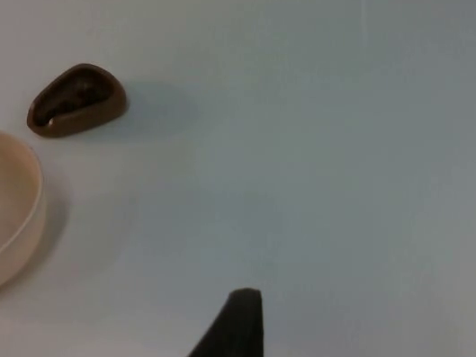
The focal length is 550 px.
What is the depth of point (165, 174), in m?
0.498
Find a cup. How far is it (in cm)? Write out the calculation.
Pixel: (76, 99)
Endpoints: (27, 119), (119, 83)
Apparent size = sqrt((119 - 27)**2 + (119 - 83)**2) = 99 px
Real size ~ 9.0 cm
Depth = focal length * real size / apparent size = 550 * 9.0 / 99 = 50.0 cm
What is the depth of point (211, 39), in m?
0.632
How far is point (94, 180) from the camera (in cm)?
49.4
